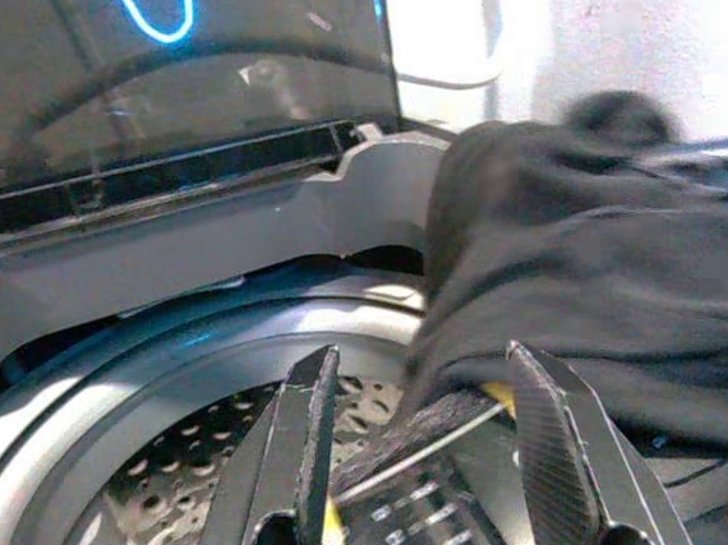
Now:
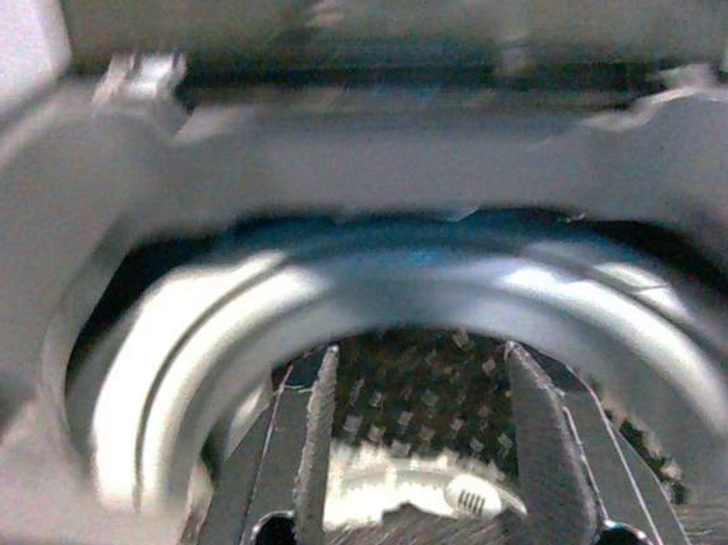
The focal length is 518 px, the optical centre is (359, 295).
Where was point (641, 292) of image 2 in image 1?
[406, 301]
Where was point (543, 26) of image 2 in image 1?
[250, 115]
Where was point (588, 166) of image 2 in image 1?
[324, 214]
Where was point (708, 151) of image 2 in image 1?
[400, 181]
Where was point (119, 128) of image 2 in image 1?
out of view
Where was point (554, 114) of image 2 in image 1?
[281, 180]
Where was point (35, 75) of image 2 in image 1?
out of view
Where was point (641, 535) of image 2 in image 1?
on the gripper
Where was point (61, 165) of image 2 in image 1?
out of view
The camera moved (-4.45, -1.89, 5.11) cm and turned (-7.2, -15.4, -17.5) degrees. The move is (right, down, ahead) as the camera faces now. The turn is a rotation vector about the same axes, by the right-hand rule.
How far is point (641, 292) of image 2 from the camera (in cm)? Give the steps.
Match in image 1: (406, 301)
Lens distortion: small
Without the rotation = (406, 301) rotated by (7.2, 15.4, 17.5) degrees = (558, 272)
Disparity in x = 558 - 641 = -83 px
Pixels from centre = 558 - 359 = 199 px
Depth = (focal length * move right - pixels from centre * move ahead) / disparity = (518 * (-4.45) - 199 * 5.11) / (-83) = (-2305.1 - 1016.89) / (-83) = -3321.99 / (-83) = 40.0 cm
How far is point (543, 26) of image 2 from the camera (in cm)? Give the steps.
Match in image 1: (250, 115)
Lens distortion: small
Without the rotation = (250, 115) rotated by (7.2, 15.4, 17.5) degrees = (459, 36)
Disparity in x = 459 - 543 = -84 px
Pixels from centre = 459 - 359 = 100 px
Depth = (focal length * move right - pixels from centre * move ahead) / disparity = (518 * (-4.45) - 100 * 5.11) / (-84) = (-2305.1 - 511) / (-84) = -2816.1 / (-84) = 33.5 cm
